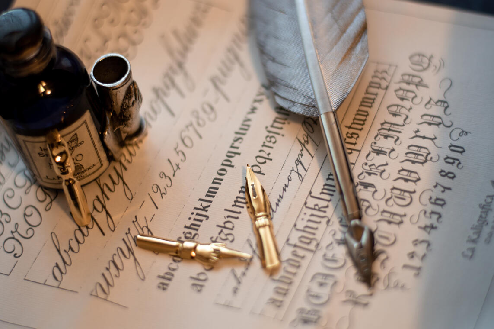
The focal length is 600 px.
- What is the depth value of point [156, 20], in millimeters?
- 268 millimeters
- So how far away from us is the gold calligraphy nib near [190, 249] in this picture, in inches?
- 8.2 inches
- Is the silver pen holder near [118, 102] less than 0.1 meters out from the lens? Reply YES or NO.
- NO
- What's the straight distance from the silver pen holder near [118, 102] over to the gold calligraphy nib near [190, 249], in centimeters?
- 5.7 centimeters
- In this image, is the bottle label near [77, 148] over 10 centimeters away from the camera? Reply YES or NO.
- YES
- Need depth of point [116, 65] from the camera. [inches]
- 8.2 inches
